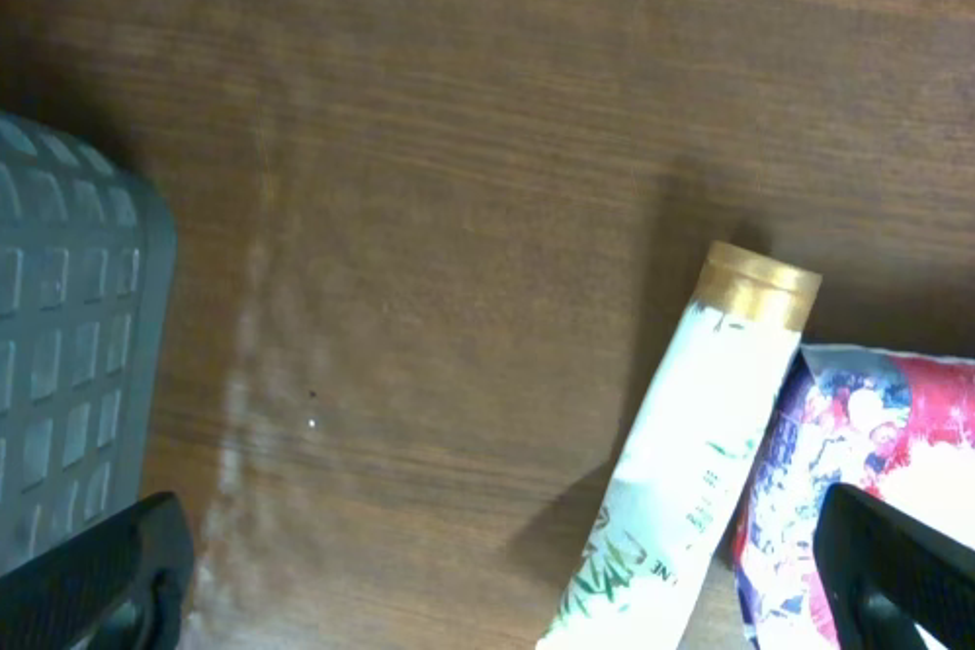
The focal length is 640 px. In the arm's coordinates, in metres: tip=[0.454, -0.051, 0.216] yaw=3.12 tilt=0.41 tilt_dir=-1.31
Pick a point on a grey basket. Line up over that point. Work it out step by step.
Grey basket: at (26, 231)
Where the gripper would land: (560, 342)
Offset right in the picture: about -0.183 m
Offset up in the picture: about 0.049 m
Picture right, in the arm's axes = (cos(yaw), sin(yaw)) = (cos(3.12), sin(3.12)) = (-1.000, 0.022)
Picture up, in the arm's axes = (-sin(yaw), cos(yaw)) = (-0.022, -1.000)
Move = offset right * picture right + offset up * picture up = -0.183 * (-1.000, 0.022) + 0.049 * (-0.022, -1.000) = (0.182, -0.053) m
Goal = tip + move = (0.454, -0.051) + (0.182, -0.053) = (0.636, -0.104) m
Distance to move = sqrt(0.182^2 + (-0.053)^2) = 0.190 m
Already lined up (within 0.02 m)? 0.190 >= 0.02, so no
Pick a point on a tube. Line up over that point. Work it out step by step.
Tube: at (682, 471)
Where the gripper would land: (560, 342)
Offset right in the picture: about 0.056 m
Offset up in the picture: about -0.051 m
Picture right, in the arm's axes = (cos(yaw), sin(yaw)) = (cos(3.12), sin(3.12)) = (-1.000, 0.022)
Picture up, in the arm's axes = (-sin(yaw), cos(yaw)) = (-0.022, -1.000)
Move = offset right * picture right + offset up * picture up = 0.056 * (-1.000, 0.022) + (-0.051) * (-0.022, -1.000) = (-0.055, 0.052) m
Goal = tip + move = (0.454, -0.051) + (-0.055, 0.052) = (0.399, 0.001) m
Distance to move = sqrt((-0.055)^2 + 0.052^2) = 0.076 m
Already lined up (within 0.02 m)? 0.076 >= 0.02, so no
